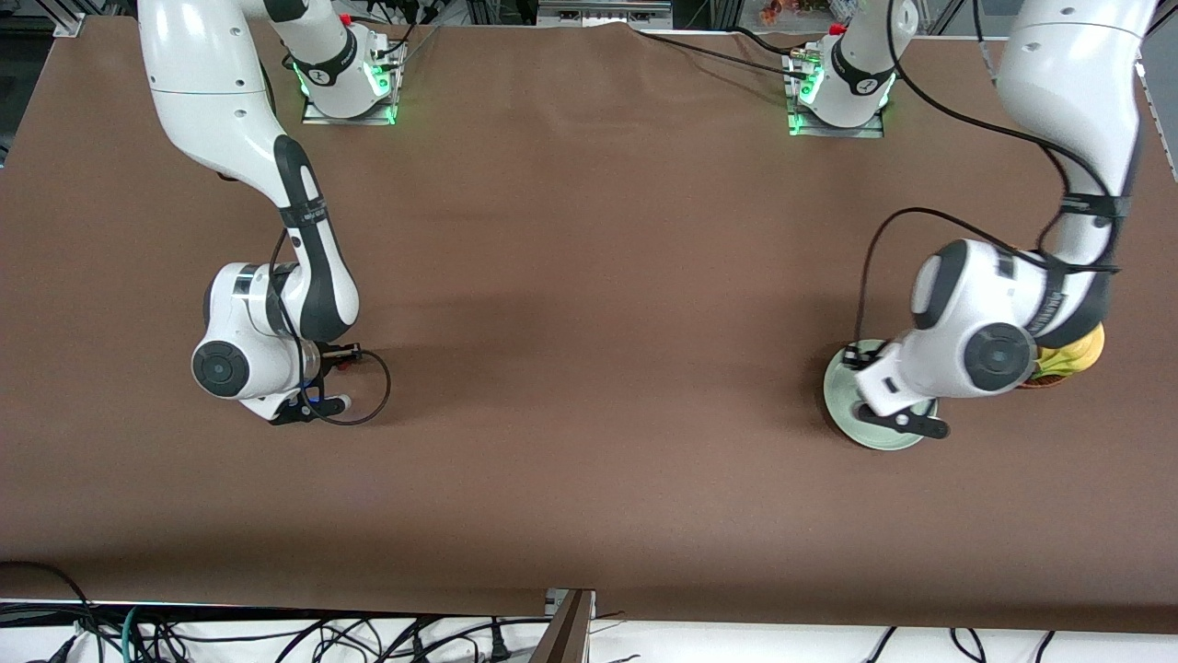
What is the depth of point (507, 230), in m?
1.176
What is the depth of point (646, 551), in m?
0.988
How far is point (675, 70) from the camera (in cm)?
128.2
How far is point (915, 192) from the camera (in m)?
1.204
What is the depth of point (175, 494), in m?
1.014
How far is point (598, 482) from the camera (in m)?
1.023
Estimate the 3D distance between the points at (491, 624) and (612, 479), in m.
0.297
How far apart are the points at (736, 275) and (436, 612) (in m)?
0.785
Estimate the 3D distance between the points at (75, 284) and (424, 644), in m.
0.946
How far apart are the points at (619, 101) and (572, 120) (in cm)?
10.8
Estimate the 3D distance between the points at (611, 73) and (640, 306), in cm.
52.8
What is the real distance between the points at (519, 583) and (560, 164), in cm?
78.6
